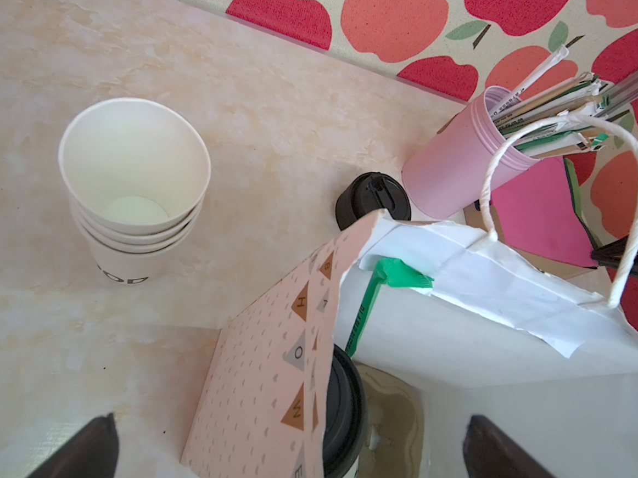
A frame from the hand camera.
Question: After spinning the image a half circle, would the white cup located at (134,157) lie left or right of centre?
[a] right
[b] left
Answer: [a] right

Question: If a hand at the photo's centre reaches for the gift bag located at (519,349), does it go right or left?
[a] right
[b] left
Answer: [a] right

